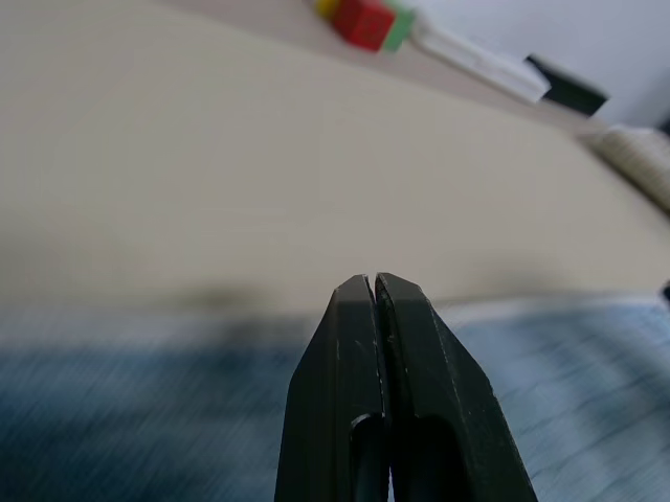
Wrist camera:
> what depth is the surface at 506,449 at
5.6 cm or so.
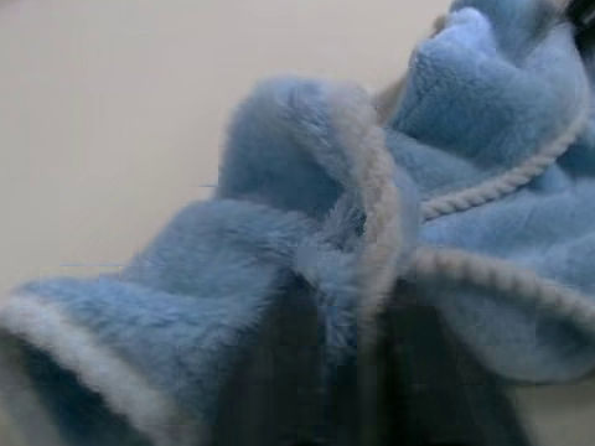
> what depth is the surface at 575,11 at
25.5 cm or so.
